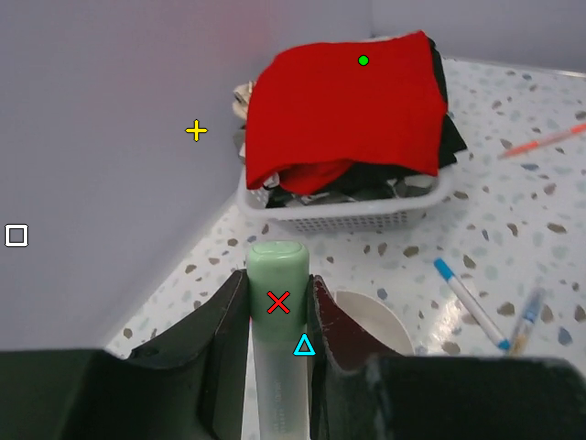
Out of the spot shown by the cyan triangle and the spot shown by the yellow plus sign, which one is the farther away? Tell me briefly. The spot shown by the yellow plus sign.
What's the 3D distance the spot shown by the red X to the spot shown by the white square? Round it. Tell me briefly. Estimated: 42 cm.
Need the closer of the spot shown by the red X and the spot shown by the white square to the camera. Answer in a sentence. The spot shown by the red X is in front.
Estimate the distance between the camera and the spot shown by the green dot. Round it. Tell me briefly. I'd estimate 52 cm.
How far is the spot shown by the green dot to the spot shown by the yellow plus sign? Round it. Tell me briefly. roughly 27 cm
